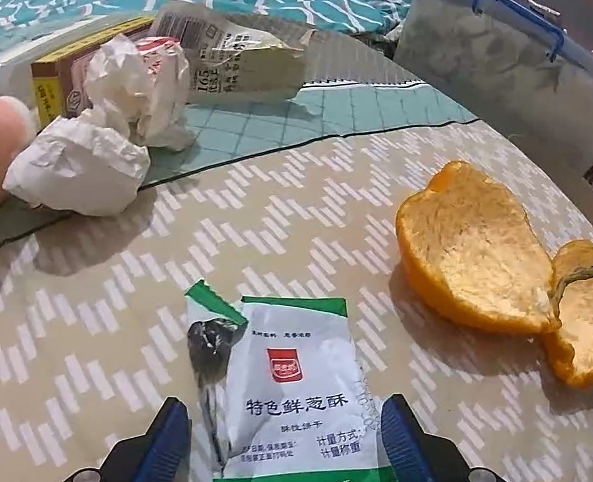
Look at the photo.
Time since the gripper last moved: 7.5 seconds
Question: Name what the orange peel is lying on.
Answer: The beige patterned surface

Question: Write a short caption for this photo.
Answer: Discarded wrappers, crumpled paper and orange peel lie on a patterned surface.

Question: Checking: how far is the point at [228, 56] from the point at [66, 75]? Round it.
Answer: 4 in

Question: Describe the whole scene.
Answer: A beige surface with a pale woven-style pattern holds a white and green wrapper with Chinese text and some orange peel. Crumpled white paper, boxes and another printed wrapper are towards the back, with a translucent plastic container at the upper right. Two dark gripper tips show at the bottom edge.

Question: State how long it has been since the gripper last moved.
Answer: It has been 7.5 seconds since the gripper last moved.

